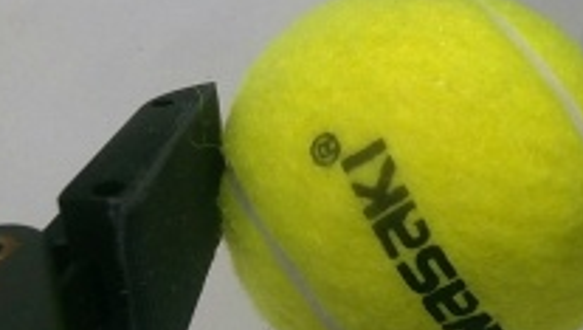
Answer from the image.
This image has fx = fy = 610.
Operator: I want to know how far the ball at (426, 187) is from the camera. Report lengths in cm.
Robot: 6.7 cm
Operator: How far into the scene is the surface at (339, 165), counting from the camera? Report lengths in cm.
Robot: 7.1 cm
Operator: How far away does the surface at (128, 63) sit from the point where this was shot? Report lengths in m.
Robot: 0.209 m
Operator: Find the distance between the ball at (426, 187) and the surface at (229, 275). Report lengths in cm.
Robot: 12.0 cm
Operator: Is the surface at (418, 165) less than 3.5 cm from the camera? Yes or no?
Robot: no
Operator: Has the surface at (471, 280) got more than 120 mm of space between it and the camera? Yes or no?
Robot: no
